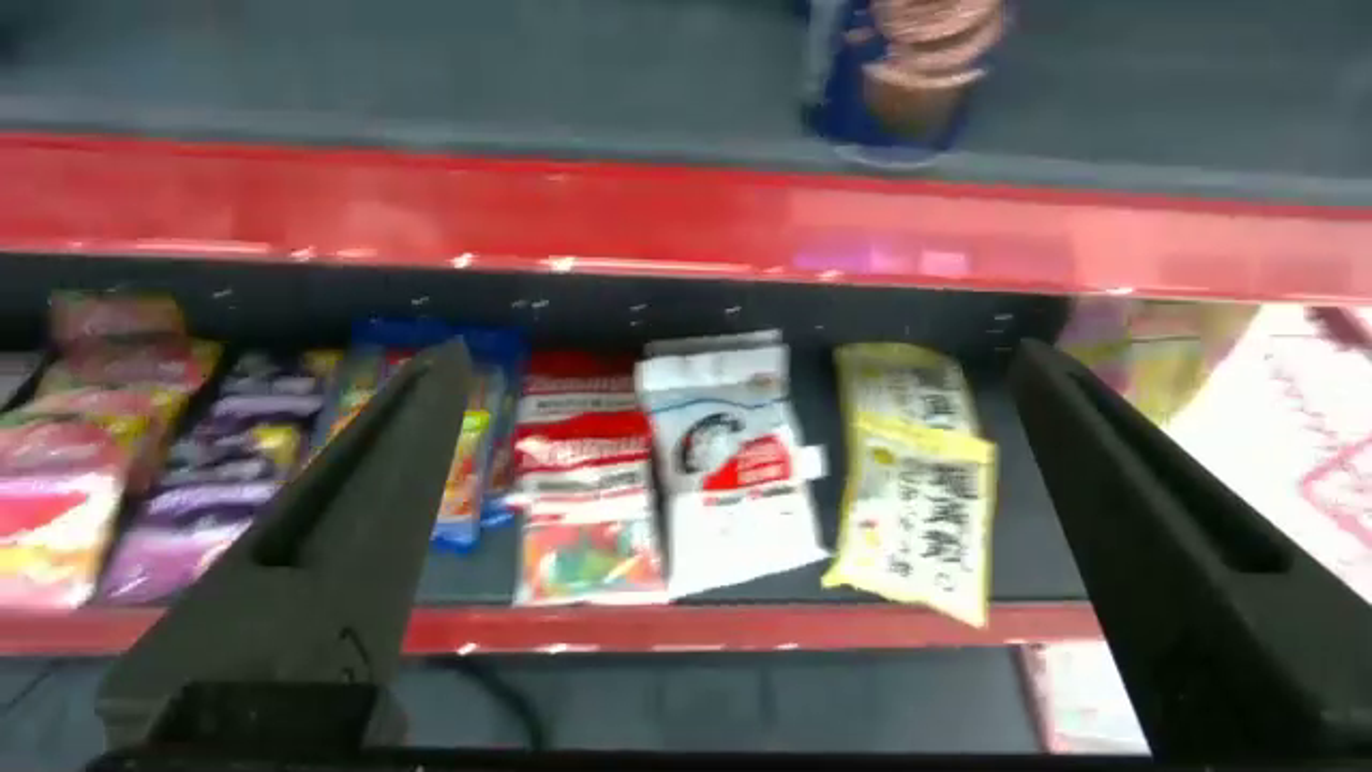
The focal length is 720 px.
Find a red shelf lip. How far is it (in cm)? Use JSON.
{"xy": [101, 196], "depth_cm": 25.1}
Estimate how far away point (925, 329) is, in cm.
77.2
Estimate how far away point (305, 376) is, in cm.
68.2
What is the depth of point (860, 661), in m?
0.963
